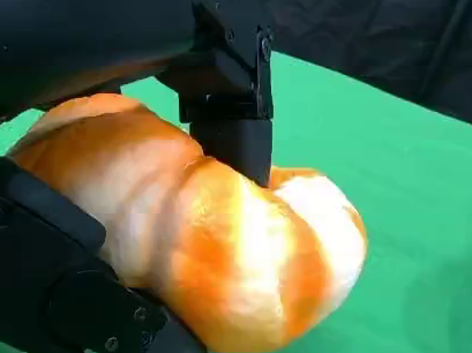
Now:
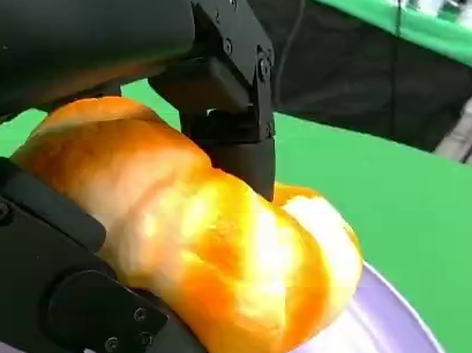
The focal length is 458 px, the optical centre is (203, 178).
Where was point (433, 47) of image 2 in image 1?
out of view
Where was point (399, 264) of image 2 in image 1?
out of view
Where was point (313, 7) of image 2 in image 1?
out of view
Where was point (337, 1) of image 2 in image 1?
out of view
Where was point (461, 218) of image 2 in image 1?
out of view
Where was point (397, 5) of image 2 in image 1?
out of view
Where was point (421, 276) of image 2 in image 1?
out of view
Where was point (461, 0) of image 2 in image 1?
out of view
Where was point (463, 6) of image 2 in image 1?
out of view
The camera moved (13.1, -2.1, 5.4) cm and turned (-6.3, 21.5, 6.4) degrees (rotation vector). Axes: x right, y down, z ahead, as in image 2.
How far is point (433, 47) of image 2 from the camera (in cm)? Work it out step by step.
Same point in image 1: out of view, so can't triangulate
Depth by eye ≈ 82.2 cm
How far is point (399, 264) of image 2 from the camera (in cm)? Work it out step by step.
Same point in image 1: out of view, so can't triangulate
Depth by eye ≈ 29.8 cm
